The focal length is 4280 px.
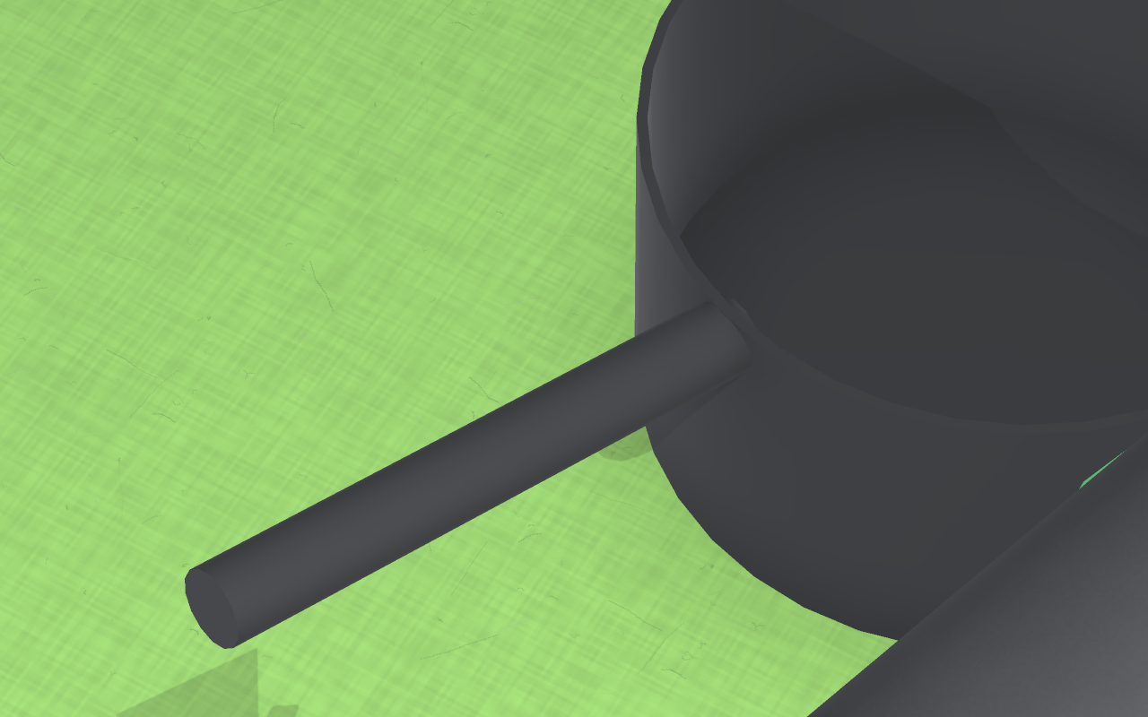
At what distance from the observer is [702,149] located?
1258 millimetres

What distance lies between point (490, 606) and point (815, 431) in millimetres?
125

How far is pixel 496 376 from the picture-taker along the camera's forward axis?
1251mm

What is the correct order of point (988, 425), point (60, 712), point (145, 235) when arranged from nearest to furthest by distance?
1. point (988, 425)
2. point (60, 712)
3. point (145, 235)

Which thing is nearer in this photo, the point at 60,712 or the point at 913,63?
the point at 60,712

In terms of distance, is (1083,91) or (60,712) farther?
(1083,91)

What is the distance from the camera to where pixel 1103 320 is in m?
1.261

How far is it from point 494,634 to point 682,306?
0.384 ft

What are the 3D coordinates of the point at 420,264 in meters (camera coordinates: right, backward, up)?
(-0.046, -1.273, 0.028)

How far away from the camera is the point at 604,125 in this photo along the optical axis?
1.304 m

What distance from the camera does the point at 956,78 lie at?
1.296m

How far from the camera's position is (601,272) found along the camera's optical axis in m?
1.273

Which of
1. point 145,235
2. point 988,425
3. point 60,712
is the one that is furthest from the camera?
point 145,235

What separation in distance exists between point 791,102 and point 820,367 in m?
0.086

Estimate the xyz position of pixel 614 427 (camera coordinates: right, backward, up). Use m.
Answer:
(0.011, -1.103, -0.018)

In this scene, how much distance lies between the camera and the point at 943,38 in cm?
128.0

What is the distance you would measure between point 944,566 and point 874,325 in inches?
4.57

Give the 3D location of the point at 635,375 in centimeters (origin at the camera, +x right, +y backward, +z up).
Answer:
(1.6, -110.6, -0.5)

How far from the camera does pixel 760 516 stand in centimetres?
118.5

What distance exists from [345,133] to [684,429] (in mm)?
170

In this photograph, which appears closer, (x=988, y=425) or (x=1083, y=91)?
(x=988, y=425)

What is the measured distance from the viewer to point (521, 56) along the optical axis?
4.325 feet

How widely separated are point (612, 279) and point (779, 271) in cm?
5.0
